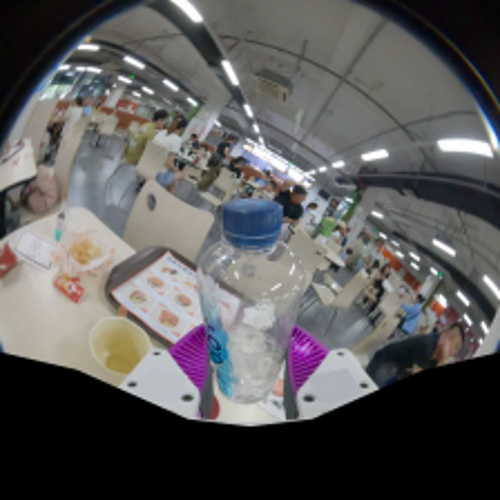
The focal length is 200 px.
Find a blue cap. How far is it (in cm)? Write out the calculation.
Location: (253, 224)
Opposite edges: (224, 224), (280, 224)
Size in the image = 280 − 224 = 56 px
Actual size ≈ 2.4 cm
Distance = focal length × actual size ÷ size in the image = 200 × 2.4 ÷ 56 = 8.6 cm
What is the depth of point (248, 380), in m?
0.114
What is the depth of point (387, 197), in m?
5.382
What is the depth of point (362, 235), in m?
6.579
